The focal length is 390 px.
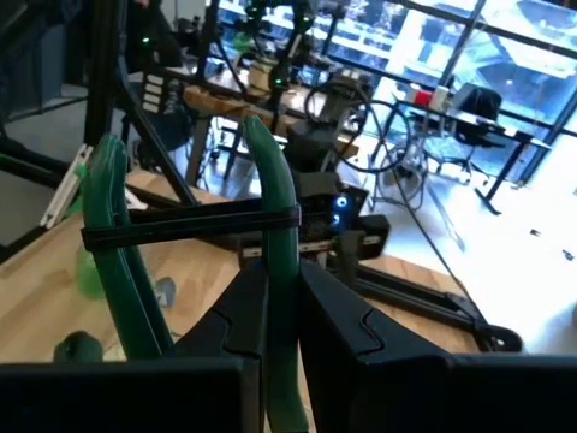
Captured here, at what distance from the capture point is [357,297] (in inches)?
3.29

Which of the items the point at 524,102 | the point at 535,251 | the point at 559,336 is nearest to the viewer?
the point at 559,336

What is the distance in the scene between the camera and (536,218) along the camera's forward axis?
3.99 m

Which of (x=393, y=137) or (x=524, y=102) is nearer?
(x=393, y=137)

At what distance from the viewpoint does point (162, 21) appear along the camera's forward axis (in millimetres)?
1523

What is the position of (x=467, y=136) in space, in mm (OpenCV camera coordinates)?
(1623, -733, 3740)

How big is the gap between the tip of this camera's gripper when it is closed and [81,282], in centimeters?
47.5

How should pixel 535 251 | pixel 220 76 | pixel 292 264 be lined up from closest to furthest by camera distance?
pixel 292 264 < pixel 220 76 < pixel 535 251

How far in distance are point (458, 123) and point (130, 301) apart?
3.98 meters

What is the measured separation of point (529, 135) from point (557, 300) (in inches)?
64.06

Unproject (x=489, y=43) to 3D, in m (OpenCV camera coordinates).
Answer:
(1.863, -1.608, 3.805)

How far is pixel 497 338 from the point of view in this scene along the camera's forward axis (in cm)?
67.8

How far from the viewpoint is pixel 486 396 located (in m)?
0.04

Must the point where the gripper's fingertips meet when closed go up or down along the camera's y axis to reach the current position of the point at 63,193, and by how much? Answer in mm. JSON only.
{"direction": "up", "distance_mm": 56}

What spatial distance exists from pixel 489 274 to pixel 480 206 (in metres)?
1.44

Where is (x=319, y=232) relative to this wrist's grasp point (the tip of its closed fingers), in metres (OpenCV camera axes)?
(0.035, 0.001, 0.356)

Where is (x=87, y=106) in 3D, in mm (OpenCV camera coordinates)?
(-323, -176, 595)

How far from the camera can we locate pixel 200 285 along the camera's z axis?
585 mm

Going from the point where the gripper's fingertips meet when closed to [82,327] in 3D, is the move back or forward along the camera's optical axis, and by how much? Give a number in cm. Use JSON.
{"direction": "forward", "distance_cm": 33.8}

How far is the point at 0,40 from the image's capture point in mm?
636

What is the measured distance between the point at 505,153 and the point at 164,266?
4.10 meters

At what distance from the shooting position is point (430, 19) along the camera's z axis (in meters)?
3.75

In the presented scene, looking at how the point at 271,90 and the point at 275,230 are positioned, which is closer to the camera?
the point at 275,230

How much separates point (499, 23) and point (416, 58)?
75.0cm

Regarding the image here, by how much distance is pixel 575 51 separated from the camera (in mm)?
3747

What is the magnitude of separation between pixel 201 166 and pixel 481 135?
295.7cm
